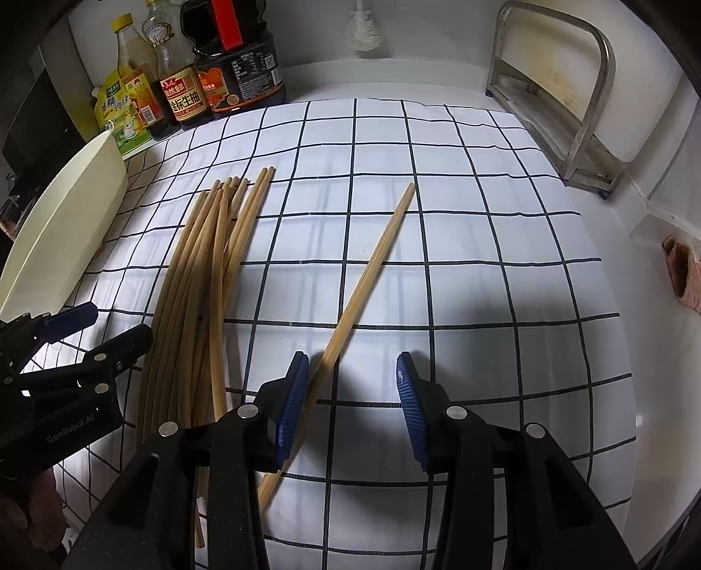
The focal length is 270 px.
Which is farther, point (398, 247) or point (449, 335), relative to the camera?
point (398, 247)

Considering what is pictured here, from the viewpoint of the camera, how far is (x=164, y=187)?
0.703 feet

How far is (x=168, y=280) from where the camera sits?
15.4 cm

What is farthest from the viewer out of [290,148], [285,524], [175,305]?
[290,148]

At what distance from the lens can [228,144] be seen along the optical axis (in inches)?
8.73

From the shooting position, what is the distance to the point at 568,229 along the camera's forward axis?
0.454 ft

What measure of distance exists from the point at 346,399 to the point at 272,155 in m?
0.20

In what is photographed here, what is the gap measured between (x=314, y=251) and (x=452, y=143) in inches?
5.99

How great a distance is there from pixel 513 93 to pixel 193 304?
434 millimetres

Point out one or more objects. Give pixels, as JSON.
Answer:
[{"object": "metal rack", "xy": [565, 101]}, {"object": "white brush", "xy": [361, 31]}]

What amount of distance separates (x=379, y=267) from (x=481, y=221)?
0.251 ft

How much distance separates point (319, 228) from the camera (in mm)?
168

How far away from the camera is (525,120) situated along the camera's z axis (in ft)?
0.65

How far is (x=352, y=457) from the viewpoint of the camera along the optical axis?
0.11m

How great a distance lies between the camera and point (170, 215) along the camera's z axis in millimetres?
191

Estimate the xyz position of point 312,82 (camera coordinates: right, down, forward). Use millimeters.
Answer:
(-56, -305, 286)

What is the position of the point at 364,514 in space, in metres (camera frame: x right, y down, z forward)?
(0.006, 0.099, 0.095)

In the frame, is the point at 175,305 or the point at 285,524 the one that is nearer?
the point at 285,524
